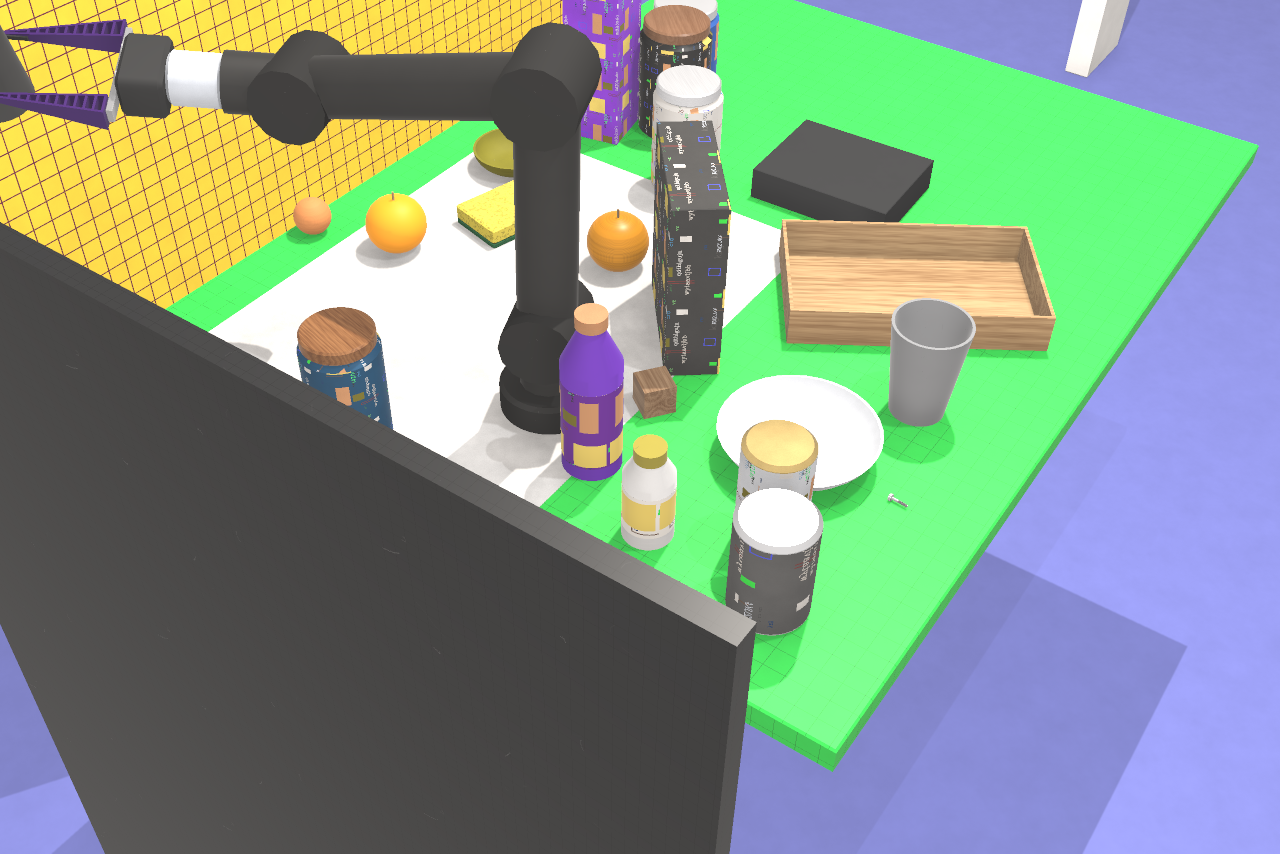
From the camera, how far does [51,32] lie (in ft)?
4.22

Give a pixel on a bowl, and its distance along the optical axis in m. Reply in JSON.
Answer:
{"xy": [815, 409], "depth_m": 1.378}

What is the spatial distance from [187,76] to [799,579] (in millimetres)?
706

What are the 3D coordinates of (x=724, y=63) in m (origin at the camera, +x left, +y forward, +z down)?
(-0.117, 1.922, -0.503)

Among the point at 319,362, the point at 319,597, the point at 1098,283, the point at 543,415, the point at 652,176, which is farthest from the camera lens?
the point at 652,176

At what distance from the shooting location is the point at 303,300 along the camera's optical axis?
59.44 inches

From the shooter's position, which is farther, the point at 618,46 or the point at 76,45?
the point at 618,46

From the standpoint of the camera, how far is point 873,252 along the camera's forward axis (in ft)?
5.21

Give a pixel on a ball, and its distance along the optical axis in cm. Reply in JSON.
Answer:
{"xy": [312, 215], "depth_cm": 157.2}

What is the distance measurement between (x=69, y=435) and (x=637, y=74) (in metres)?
0.92

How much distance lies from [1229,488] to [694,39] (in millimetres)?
1528

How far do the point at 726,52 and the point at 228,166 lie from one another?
696 mm

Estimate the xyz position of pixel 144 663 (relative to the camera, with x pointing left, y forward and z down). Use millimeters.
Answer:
(460, 1290, 220)

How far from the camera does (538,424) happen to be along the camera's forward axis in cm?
134.6

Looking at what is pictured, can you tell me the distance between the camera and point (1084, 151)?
1769 mm

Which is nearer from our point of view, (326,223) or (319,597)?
(319,597)

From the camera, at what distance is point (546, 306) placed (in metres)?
1.27

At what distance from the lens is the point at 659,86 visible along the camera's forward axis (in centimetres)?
158.6

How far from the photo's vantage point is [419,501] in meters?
0.83
